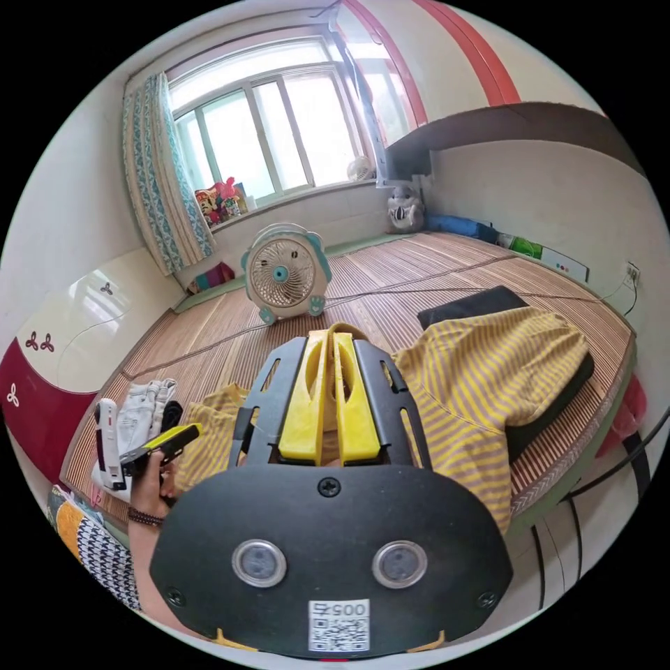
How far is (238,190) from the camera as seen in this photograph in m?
1.387

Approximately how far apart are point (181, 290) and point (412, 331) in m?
2.111

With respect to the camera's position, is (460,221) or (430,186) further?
(430,186)

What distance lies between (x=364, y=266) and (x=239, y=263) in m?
1.249

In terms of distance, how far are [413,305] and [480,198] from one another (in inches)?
51.51

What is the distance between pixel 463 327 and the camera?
0.380 meters

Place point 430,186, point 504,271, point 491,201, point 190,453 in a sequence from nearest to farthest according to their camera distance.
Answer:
point 190,453 < point 504,271 < point 491,201 < point 430,186

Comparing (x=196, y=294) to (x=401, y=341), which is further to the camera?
(x=196, y=294)

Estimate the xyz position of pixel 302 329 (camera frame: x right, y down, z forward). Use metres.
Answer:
(-0.127, -0.027, 0.684)

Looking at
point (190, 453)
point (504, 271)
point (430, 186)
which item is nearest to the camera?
point (190, 453)

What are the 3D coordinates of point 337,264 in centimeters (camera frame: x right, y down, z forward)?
(-0.6, -47.1, 122.5)

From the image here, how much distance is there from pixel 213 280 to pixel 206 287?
0.125m

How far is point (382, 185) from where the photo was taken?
1275 millimetres

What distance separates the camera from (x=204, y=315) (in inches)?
44.09

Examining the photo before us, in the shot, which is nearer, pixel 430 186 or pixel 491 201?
pixel 491 201

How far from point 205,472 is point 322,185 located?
7.216ft

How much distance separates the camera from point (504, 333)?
0.360 meters

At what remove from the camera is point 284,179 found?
1538 millimetres

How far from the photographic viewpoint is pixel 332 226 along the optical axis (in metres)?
1.625

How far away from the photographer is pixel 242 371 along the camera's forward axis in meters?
0.567

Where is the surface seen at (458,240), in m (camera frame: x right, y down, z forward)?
(0.822, -0.658, 1.089)

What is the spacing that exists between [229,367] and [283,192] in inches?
71.47

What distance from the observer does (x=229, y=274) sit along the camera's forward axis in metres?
1.643
